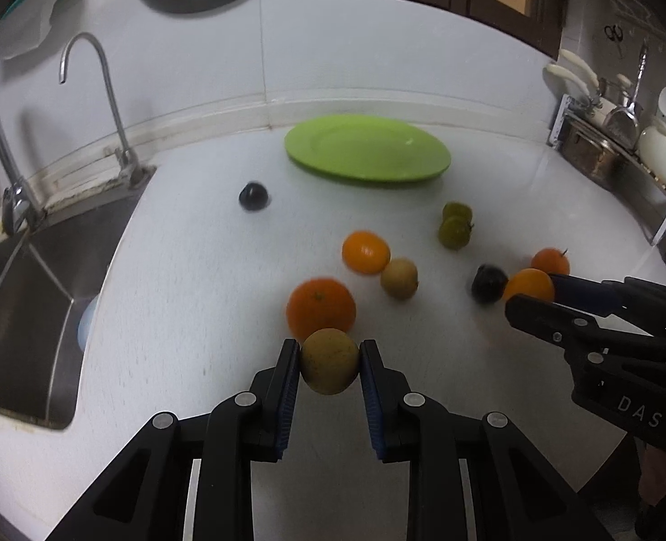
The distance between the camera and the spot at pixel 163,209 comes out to 26.5 centimetres.
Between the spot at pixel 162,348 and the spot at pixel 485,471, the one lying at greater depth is the spot at pixel 162,348.
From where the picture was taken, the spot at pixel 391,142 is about 36.7 centimetres away.
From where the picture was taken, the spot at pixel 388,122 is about 39.9 centimetres away.
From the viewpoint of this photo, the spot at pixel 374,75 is 39.6 centimetres away.
